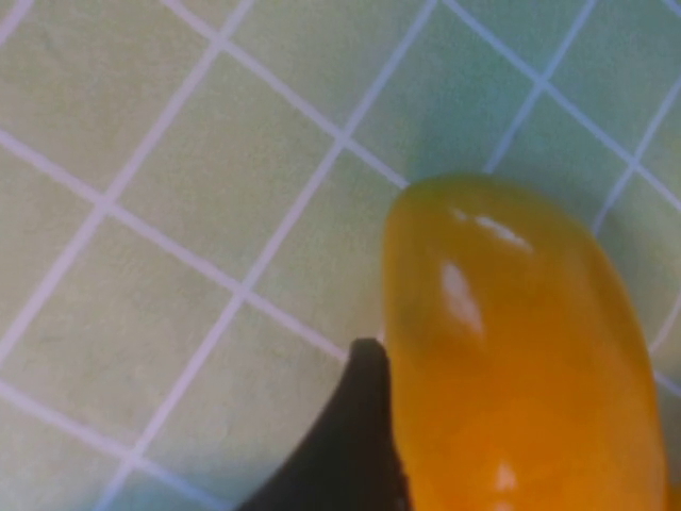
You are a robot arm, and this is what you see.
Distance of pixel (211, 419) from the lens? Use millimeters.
approximately 174 mm
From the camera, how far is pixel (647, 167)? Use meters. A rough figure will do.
approximately 0.21 m
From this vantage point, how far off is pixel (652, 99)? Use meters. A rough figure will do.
approximately 0.21 m
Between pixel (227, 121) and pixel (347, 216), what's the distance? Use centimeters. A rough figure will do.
approximately 4 cm
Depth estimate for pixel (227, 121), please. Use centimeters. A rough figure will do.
approximately 17 cm
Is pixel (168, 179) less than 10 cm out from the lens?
no
